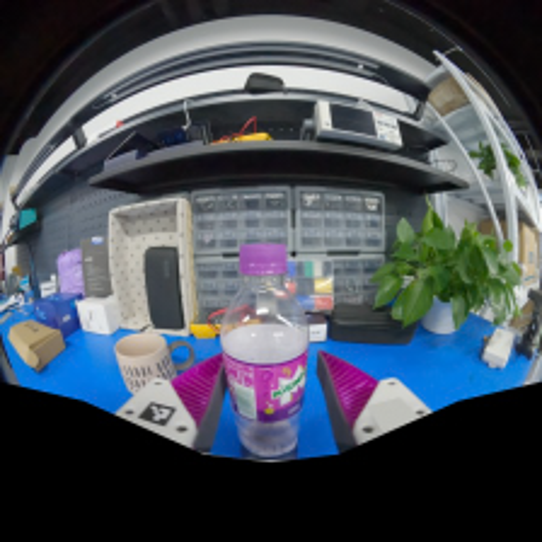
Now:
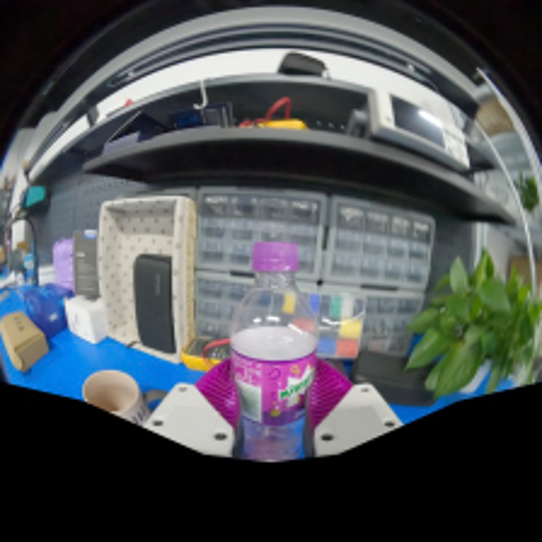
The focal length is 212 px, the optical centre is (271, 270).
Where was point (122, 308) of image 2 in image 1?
[131, 301]
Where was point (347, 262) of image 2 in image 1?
[313, 235]
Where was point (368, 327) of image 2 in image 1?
[340, 287]
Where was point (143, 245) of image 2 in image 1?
[148, 243]
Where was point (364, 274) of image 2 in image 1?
[328, 243]
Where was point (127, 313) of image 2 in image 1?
[135, 305]
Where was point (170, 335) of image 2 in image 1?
[179, 311]
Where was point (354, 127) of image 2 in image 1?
[305, 132]
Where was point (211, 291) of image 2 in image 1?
[208, 273]
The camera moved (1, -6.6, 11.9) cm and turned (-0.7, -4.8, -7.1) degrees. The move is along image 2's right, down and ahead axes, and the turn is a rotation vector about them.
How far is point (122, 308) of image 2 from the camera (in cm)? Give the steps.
Match in image 1: (131, 301)
Lens distortion: too large to triangulate
Estimated depth ~ 47.0 cm
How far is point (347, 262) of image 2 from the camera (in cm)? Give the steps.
Match in image 1: (313, 235)
Lens distortion: small
With the camera's turn undone = (313, 235) rotated by (0.7, 4.8, 7.1) degrees = (336, 238)
Shift in y = 238 - 262 = -24 px
Pixels from centre = 238 - 270 = -32 px
Depth = (focal length * move down - pixels from centre * move ahead) / shift = (212 * (-6.6) - (-32) * 11.9) / (-24) = (-1399.2 - (-380.8)) / (-24) = -1018.4 / (-24) = 42.4 cm
